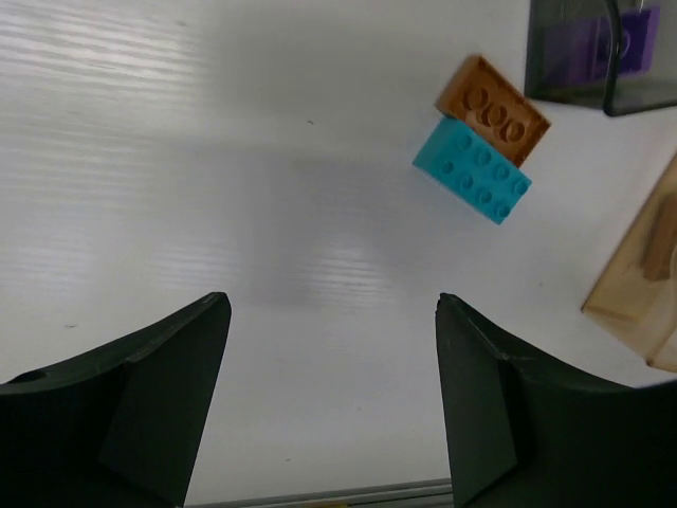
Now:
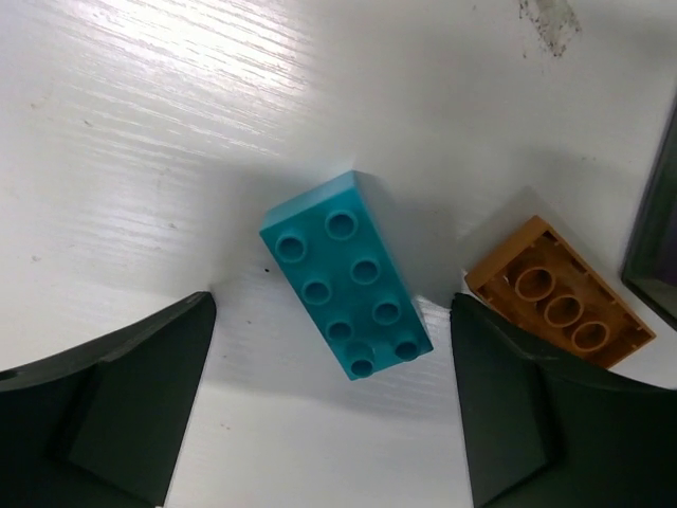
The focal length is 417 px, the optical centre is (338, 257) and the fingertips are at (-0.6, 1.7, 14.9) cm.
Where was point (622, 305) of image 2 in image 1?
[529, 104]
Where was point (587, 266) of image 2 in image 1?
[506, 79]
